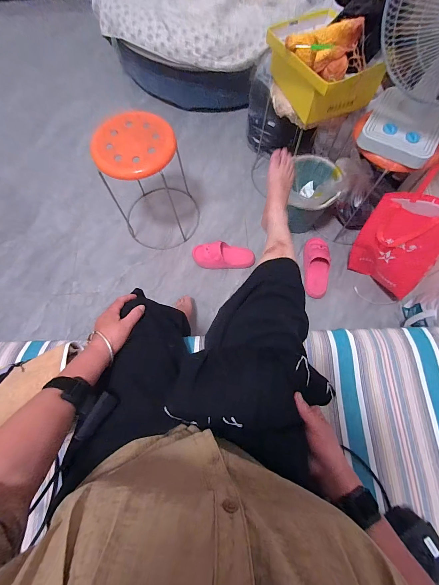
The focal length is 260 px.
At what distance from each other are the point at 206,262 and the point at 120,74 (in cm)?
166.1

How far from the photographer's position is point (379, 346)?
538 mm

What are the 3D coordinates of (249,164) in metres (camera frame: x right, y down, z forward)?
(0.159, -0.682, 1.377)

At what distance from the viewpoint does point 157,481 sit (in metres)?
0.297

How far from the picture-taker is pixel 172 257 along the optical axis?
1185mm

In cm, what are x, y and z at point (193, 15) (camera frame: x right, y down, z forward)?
(-12.6, -135.0, 126.0)

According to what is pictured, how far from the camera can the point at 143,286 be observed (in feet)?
3.740

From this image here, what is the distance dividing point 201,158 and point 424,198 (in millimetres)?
1045

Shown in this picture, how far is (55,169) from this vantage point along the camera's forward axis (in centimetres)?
141.4

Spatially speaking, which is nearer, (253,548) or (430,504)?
(253,548)

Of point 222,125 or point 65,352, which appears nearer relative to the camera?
point 65,352

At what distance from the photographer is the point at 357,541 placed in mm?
208

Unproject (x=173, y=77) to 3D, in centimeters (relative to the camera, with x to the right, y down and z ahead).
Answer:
(-26.6, -123.4, 147.8)

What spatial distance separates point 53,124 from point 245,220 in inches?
54.43

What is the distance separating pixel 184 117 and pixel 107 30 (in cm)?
60.1

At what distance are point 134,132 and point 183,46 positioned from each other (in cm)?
78.4

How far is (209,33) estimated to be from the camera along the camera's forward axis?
124.4cm

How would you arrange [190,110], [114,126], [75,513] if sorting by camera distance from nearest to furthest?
1. [75,513]
2. [114,126]
3. [190,110]

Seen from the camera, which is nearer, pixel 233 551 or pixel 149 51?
pixel 233 551

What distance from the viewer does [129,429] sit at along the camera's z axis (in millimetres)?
413

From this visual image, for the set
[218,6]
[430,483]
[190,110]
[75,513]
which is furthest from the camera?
[190,110]

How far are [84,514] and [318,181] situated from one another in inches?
49.30

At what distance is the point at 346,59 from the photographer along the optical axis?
0.737 metres
